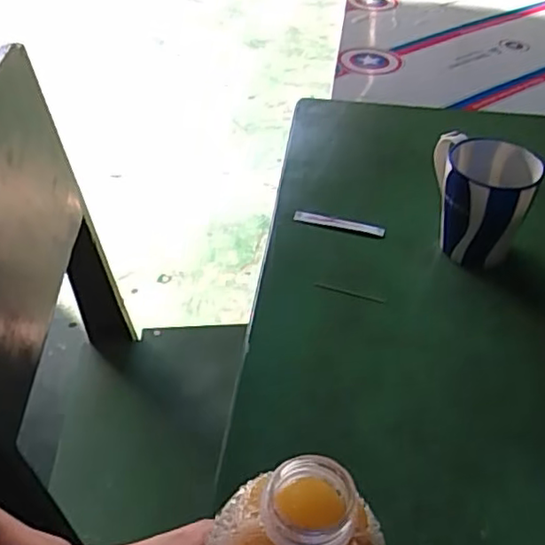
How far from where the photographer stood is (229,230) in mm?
1619

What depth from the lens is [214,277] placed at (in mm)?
1540

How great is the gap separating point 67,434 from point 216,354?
20.1cm

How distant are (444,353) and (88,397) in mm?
469

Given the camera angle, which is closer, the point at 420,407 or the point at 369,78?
the point at 420,407

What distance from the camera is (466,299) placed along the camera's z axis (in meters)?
0.57

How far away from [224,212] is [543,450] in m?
1.49

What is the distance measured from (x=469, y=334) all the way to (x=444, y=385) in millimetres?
63

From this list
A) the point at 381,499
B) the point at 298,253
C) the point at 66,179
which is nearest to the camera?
the point at 381,499

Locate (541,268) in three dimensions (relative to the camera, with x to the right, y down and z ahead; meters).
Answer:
(0.258, -0.004, 0.598)

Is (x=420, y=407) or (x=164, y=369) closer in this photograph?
(x=420, y=407)

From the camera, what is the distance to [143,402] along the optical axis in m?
0.79

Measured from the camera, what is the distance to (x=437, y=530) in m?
0.41

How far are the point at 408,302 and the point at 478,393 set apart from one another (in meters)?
0.11

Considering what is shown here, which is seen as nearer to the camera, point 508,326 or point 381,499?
point 381,499

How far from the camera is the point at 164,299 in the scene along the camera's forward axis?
1492 millimetres

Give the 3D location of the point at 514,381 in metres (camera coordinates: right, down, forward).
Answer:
(0.196, 0.088, 0.509)

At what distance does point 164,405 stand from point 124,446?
6.5cm

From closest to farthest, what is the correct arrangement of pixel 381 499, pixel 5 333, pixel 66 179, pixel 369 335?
pixel 381 499 → pixel 369 335 → pixel 66 179 → pixel 5 333

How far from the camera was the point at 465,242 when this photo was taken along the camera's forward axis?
0.58m

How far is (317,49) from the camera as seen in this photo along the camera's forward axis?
103.25 inches

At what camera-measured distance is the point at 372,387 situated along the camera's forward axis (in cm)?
50.1

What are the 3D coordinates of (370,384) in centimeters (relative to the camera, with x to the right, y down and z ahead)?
(7.8, 8.8, 50.3)
